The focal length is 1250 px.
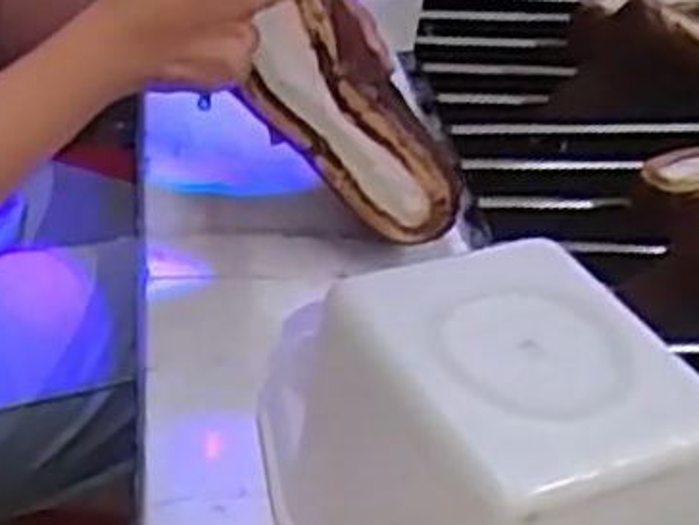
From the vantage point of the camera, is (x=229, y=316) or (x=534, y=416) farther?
(x=229, y=316)

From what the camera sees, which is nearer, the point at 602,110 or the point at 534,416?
the point at 534,416

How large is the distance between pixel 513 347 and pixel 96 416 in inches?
15.25

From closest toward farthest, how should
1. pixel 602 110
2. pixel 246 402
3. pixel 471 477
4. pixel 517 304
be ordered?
pixel 471 477 → pixel 517 304 → pixel 246 402 → pixel 602 110

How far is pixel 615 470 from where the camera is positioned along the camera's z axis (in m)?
0.500

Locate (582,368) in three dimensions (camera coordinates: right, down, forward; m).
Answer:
(0.099, 0.045, 0.543)

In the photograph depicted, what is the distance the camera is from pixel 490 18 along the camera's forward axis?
132.7 cm

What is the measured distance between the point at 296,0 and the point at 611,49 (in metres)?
0.451

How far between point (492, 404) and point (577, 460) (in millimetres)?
42

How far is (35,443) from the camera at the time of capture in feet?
2.726

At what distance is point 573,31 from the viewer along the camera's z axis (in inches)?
48.75

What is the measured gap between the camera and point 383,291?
58.7cm

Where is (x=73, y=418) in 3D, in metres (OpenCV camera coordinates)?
(-0.185, 0.105, 0.835)

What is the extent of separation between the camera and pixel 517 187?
3.395 feet

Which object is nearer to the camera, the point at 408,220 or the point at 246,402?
the point at 246,402

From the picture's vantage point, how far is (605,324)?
564 mm

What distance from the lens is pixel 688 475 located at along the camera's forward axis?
51.9cm

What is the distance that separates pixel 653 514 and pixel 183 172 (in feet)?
1.688

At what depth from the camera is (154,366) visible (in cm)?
74.6

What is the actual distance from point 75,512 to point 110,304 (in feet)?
2.131

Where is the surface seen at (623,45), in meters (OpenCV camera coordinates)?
(0.240, -0.191, 1.112)

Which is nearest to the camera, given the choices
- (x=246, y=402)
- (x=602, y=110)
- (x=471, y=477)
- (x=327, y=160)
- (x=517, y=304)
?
(x=471, y=477)

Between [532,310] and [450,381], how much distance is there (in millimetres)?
65
